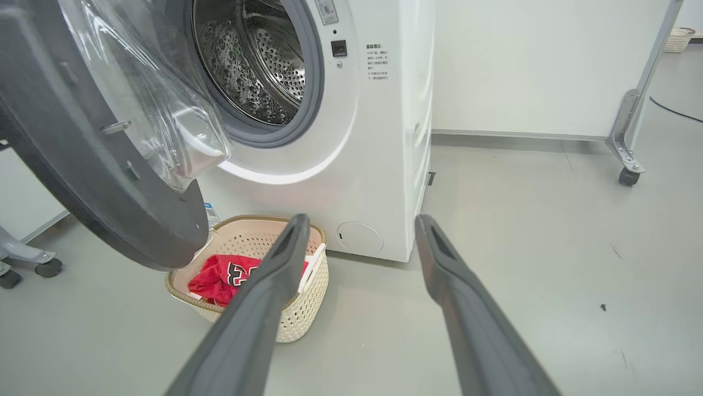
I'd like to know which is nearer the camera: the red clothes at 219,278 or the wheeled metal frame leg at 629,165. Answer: the red clothes
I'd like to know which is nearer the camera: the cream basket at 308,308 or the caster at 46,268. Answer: the cream basket
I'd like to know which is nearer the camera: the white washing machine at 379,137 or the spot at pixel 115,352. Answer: the white washing machine at 379,137
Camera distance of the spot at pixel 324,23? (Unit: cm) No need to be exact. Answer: 36 centimetres
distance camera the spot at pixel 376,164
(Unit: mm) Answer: 458 millimetres
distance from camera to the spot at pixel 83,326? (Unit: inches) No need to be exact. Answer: 24 inches
